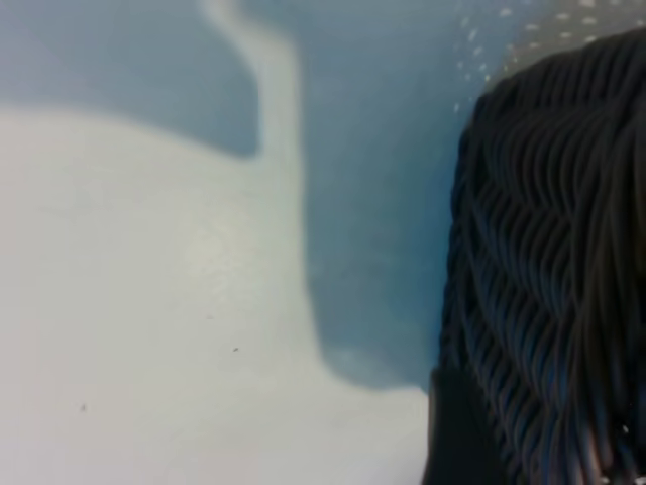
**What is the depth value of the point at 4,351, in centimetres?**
Looks like 11.0cm.

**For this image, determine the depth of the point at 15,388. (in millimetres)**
Close to 114mm.

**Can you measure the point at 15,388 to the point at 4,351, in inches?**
My estimate is 0.4in.

